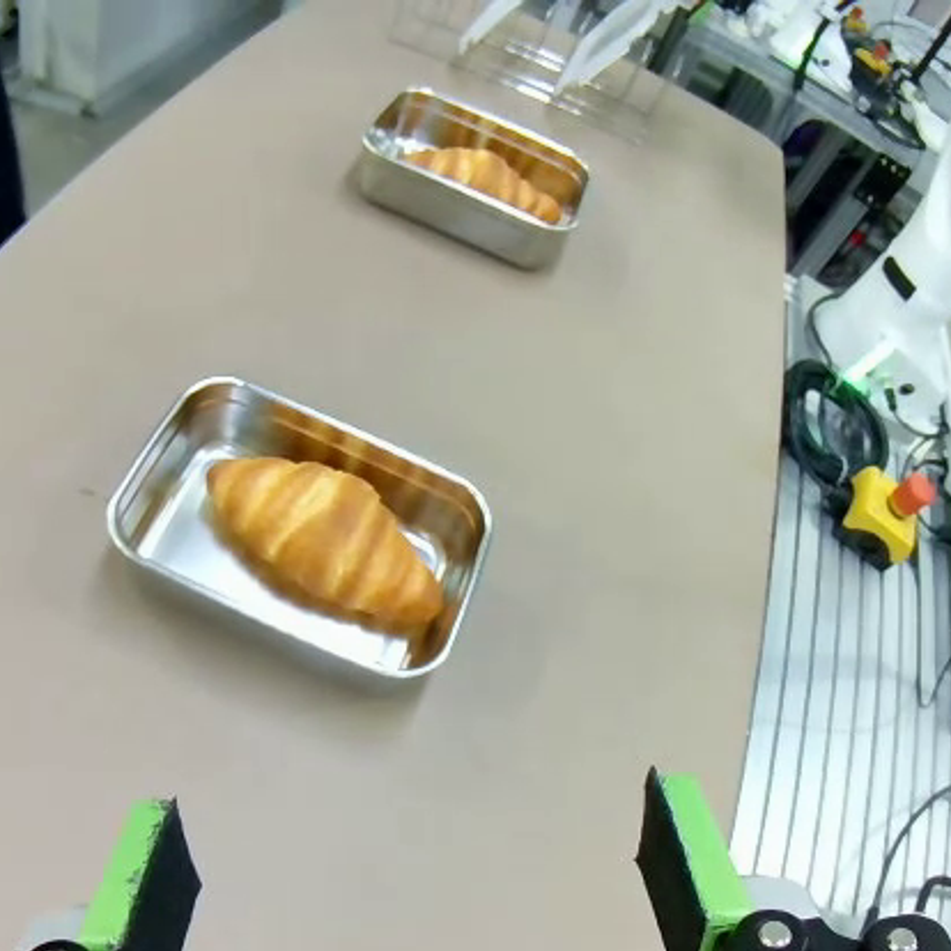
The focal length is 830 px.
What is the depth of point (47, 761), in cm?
38.3
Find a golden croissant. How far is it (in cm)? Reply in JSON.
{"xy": [313, 527], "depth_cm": 43.6}
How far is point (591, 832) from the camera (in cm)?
44.0
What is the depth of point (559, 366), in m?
0.60
